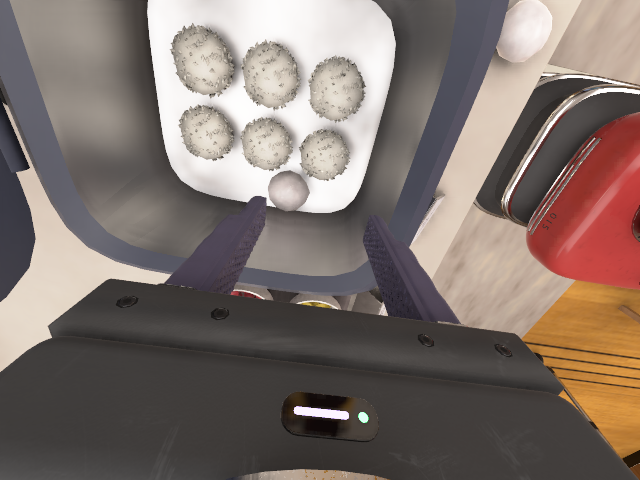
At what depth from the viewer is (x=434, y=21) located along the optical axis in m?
0.201

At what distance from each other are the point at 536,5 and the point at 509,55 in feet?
0.152

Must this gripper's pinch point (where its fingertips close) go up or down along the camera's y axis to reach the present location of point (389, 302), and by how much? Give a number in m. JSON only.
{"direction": "down", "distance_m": 0.049}

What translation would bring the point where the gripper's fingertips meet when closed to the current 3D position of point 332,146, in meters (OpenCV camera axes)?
(0.019, -0.106, 0.130)

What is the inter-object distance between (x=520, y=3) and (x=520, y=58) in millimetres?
54

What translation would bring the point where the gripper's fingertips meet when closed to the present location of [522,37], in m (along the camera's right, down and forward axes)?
(0.230, -0.211, 0.082)

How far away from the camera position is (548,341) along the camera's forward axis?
1928 mm

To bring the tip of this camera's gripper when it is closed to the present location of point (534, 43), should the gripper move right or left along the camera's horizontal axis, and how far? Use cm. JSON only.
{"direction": "right", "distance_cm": 24.5}

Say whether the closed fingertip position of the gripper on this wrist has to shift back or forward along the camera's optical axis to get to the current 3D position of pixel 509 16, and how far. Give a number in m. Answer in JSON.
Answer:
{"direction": "forward", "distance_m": 0.085}

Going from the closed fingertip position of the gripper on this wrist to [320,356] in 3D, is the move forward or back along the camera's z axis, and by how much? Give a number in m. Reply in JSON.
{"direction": "back", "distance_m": 0.144}

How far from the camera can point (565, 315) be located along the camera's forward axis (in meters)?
1.779

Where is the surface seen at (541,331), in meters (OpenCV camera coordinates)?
(1.604, 0.663, 1.871)

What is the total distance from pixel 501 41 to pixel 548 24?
4.5 centimetres

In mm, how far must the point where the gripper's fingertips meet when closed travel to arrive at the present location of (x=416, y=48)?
189

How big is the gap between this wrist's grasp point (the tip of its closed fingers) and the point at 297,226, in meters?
0.171

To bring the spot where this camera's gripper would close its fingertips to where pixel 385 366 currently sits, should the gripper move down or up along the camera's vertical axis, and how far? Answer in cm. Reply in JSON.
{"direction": "down", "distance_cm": 4.8}

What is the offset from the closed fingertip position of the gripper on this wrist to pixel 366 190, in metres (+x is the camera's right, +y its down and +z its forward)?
(0.067, -0.052, 0.149)

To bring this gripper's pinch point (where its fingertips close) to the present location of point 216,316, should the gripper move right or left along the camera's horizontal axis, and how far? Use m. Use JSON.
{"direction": "left", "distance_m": 0.025}

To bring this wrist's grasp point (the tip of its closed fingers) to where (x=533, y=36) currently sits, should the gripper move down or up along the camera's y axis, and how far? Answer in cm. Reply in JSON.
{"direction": "up", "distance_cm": 21.1}

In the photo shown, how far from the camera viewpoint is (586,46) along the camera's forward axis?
99.9cm
